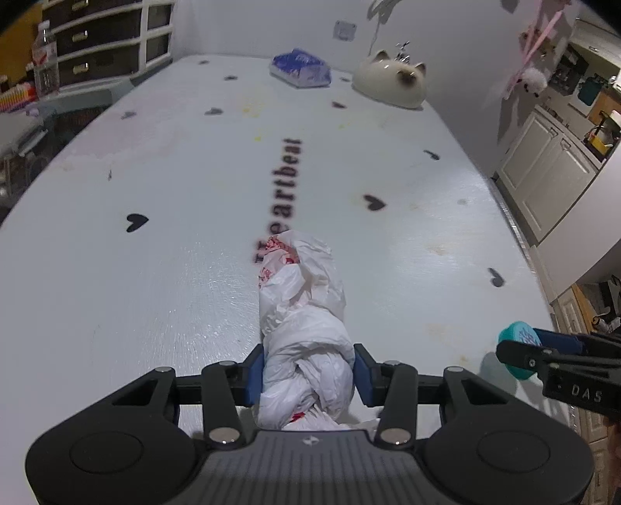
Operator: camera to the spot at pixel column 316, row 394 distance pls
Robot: 0.125 metres
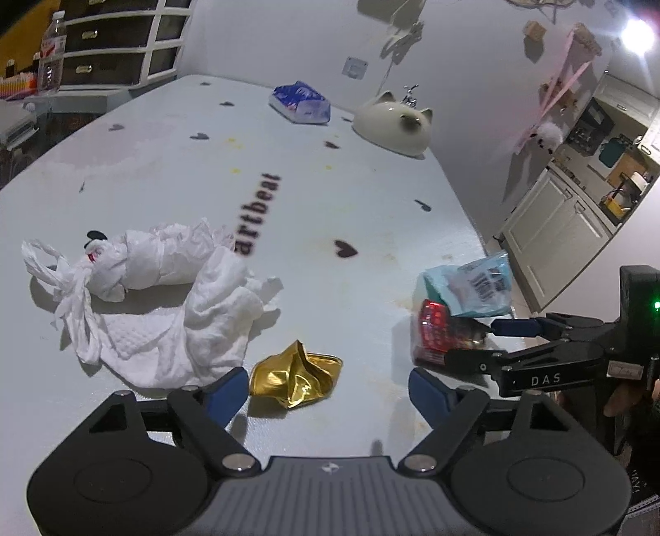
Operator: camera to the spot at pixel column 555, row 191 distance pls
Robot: 1.782 metres
